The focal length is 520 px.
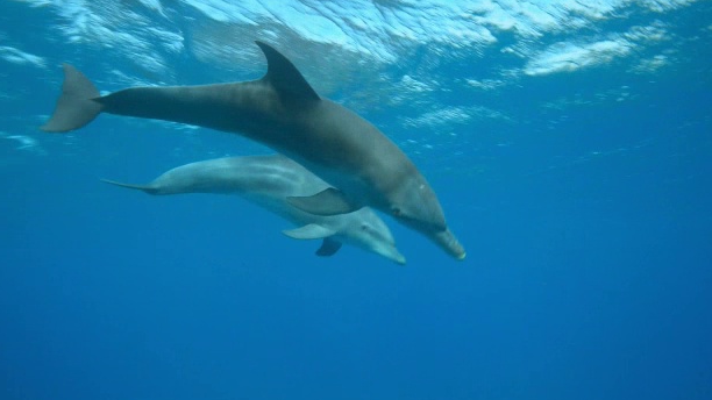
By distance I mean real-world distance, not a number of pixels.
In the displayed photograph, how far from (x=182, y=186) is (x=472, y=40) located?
921 centimetres

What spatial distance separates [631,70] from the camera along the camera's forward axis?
16124 millimetres

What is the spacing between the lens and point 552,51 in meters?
14.7

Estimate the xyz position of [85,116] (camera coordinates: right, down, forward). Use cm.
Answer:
(-265, -82, 515)

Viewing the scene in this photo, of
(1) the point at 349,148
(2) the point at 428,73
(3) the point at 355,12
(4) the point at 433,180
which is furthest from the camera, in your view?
(4) the point at 433,180

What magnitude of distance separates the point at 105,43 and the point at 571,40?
42.4 ft

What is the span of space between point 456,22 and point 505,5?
1.28m

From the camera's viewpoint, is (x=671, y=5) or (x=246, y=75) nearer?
(x=671, y=5)

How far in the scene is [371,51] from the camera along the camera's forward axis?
14.6 m

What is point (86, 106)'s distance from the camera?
5.18 meters

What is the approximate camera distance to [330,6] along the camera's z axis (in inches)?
466

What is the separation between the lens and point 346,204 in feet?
16.7

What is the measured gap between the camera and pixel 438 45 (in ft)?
46.8

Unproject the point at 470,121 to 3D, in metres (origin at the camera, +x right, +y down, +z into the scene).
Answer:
(4.63, -3.17, 21.07)

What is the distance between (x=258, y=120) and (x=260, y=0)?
8.11 meters

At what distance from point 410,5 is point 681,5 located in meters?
6.41

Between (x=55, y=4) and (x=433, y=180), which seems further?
(x=433, y=180)

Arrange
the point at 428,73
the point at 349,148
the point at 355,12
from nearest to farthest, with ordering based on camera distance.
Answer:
the point at 349,148 → the point at 355,12 → the point at 428,73

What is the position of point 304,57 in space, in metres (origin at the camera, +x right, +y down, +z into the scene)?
(-1.47, -4.04, 14.82)

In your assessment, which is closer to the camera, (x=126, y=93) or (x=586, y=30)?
(x=126, y=93)

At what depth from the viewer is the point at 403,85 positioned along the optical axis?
17.2 metres

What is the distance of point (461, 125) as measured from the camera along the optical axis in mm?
21510

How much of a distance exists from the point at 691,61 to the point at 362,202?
1471 centimetres
